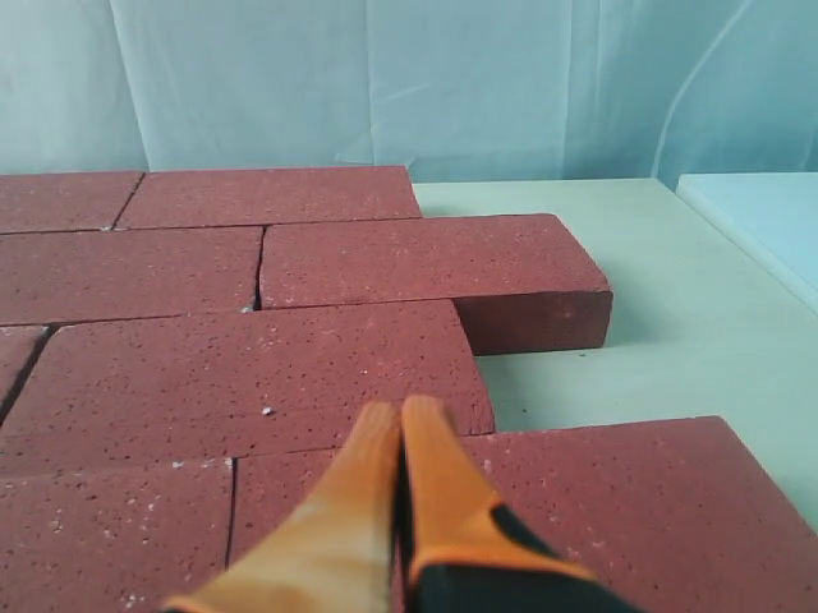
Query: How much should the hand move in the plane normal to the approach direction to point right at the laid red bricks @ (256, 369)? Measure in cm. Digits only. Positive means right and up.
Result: (-8.0, -9.3)
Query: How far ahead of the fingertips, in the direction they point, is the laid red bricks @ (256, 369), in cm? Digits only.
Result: 20.4
